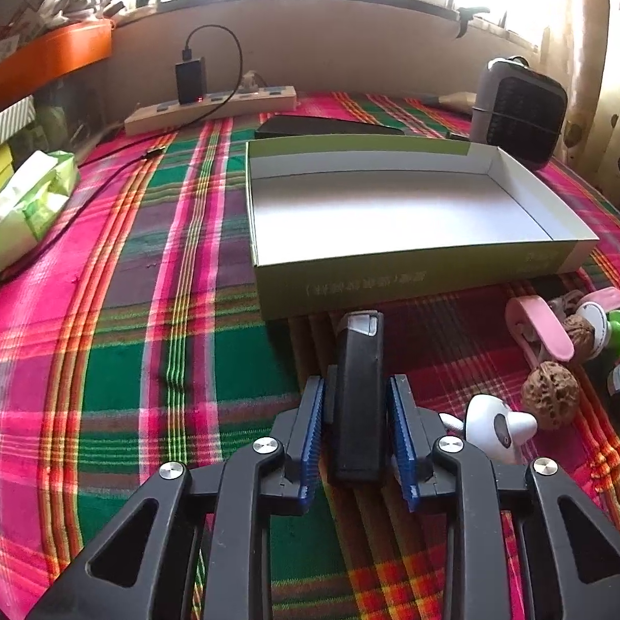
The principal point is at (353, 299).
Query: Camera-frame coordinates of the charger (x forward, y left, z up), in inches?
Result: [12.1, 8.9, 12.1]
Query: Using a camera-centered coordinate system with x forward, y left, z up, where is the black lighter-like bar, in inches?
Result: [4.1, 0.0, -1.1]
